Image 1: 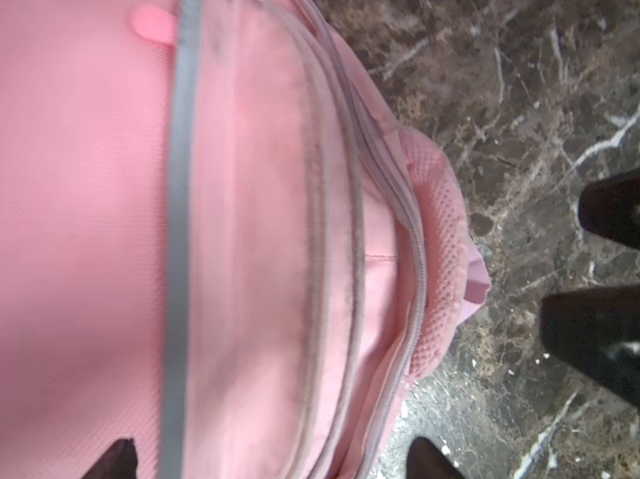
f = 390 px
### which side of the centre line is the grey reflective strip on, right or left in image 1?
Left.

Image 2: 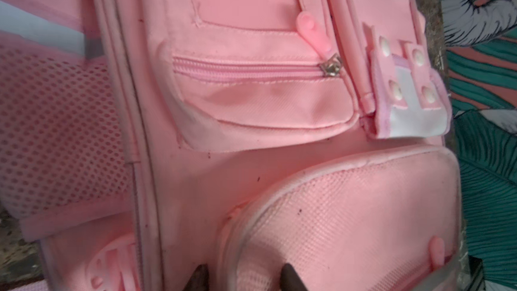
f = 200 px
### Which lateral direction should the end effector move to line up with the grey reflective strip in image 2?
Left.

